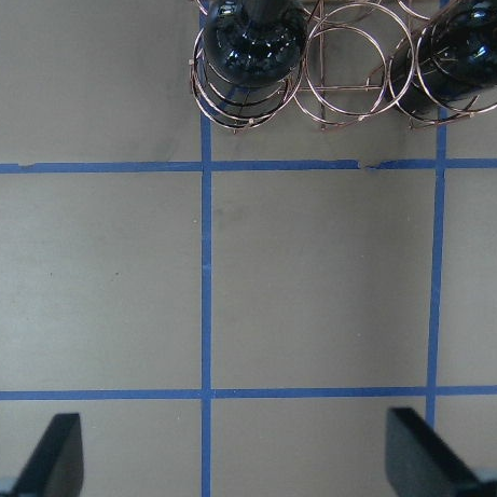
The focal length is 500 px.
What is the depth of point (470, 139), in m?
0.51
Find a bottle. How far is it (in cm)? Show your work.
Location: (253, 30)
Endpoints: (203, 48), (302, 56)
Size in the image = sqrt((302 - 203)^2 + (56 - 48)^2) = 99 px
Actual size: about 6.8 cm
Depth = focal length * actual size / size in the image = 500 * 6.8 / 99 = 34.3 cm
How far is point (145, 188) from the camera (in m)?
0.51
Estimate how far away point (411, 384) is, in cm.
53.4
